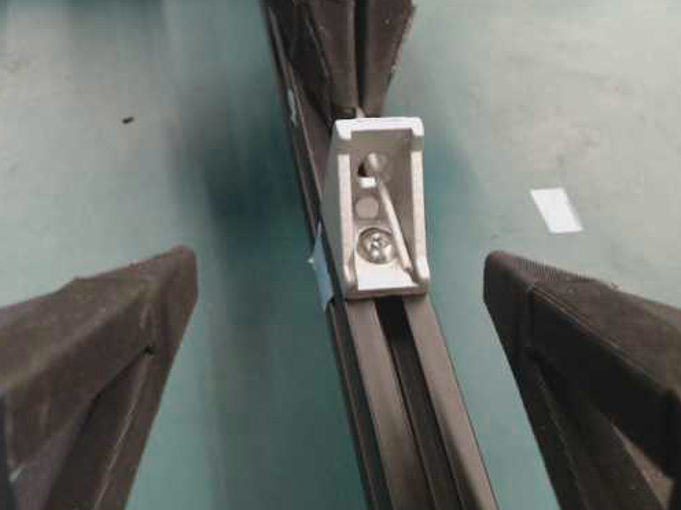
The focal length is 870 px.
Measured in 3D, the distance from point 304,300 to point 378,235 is 0.042 m.
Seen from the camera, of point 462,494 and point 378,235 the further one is point 378,235.
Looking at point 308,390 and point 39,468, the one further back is point 308,390.
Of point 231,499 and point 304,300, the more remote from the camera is point 304,300.
